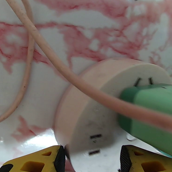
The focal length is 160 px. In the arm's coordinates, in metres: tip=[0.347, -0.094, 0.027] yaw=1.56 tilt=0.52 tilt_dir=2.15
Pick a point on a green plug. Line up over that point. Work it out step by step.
Green plug: pixel (166, 113)
Spot straight below the gripper: (83, 147)
Error right in the image ≈ 0.022 m
Error up in the image ≈ 0.034 m
Image right, in the arm's axes = (cos(yaw), sin(yaw)) = (cos(1.56), sin(1.56)) = (0.011, 1.000)
Image up, in the arm's axes = (-sin(yaw), cos(yaw)) = (-1.000, 0.011)
Move = error right × image right + error up × image up = 0.022 × (0.011, 1.000) + 0.034 × (-1.000, 0.011) = (-0.034, 0.022) m
Target = tip + move = (0.347, -0.094) + (-0.034, 0.022) = (0.313, -0.072) m
Distance to move = √((-0.034)² + 0.022²) = 0.040 m
Lined up already (within 0.02 m)? 0.040 ≥ 0.02, so no
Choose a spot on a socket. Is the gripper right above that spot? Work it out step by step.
Socket: pixel (87, 117)
Spot straight below the gripper: (83, 147)
Error right in the image ≈ 0.000 m
Error up in the image ≈ 0.024 m
Image right, in the arm's axes = (cos(yaw), sin(yaw)) = (cos(1.56), sin(1.56)) = (0.011, 1.000)
Image up, in the arm's axes = (-sin(yaw), cos(yaw)) = (-1.000, 0.011)
Move = error right × image right + error up × image up = 0.000 × (0.011, 1.000) + 0.024 × (-1.000, 0.011) = (-0.024, 0.000) m
Target = tip + move = (0.347, -0.094) + (-0.024, 0.000) = (0.323, -0.094) m
Distance to move = √((-0.024)² + 0.000²) = 0.024 m
Lined up (within 0.02 m)? 0.024 ≥ 0.02, so no
